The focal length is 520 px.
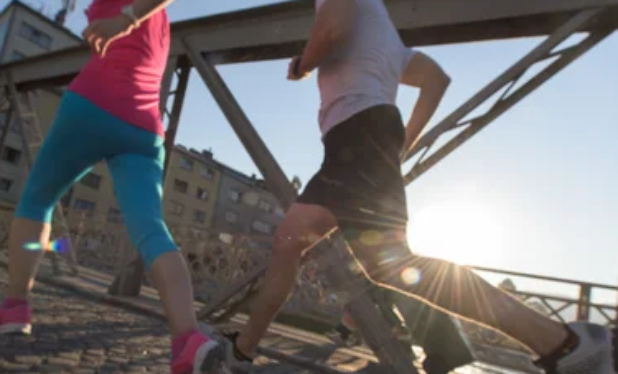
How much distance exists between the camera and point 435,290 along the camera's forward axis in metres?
1.91

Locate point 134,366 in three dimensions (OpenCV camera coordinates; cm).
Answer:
(-85, 87, 248)

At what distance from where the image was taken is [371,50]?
2132 millimetres

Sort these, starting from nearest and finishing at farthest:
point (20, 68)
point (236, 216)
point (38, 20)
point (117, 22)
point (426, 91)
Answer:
point (117, 22), point (426, 91), point (20, 68), point (38, 20), point (236, 216)

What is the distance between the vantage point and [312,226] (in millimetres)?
2080

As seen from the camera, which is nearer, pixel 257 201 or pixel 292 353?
pixel 292 353

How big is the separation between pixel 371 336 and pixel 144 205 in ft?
6.47

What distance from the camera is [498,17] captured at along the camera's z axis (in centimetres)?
374

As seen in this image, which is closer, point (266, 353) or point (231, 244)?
point (266, 353)

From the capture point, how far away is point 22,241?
2356 millimetres

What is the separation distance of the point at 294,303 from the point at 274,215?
6261cm

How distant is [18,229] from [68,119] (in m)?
0.65

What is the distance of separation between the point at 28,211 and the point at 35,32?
49.5 meters

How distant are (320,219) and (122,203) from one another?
30.4 inches

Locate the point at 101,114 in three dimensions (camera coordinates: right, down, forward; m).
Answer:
(-0.84, -0.29, 2.07)

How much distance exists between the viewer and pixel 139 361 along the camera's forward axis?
8.55 feet

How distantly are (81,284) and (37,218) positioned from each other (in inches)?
156

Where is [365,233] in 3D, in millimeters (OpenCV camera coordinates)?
(211, 177, 2017)

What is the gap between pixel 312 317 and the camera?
838 centimetres

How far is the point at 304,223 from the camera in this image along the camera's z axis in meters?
2.08

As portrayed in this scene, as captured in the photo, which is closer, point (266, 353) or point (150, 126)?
point (150, 126)

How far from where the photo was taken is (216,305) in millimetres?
4192

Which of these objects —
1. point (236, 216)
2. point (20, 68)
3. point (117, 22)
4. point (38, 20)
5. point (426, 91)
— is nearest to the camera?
point (117, 22)
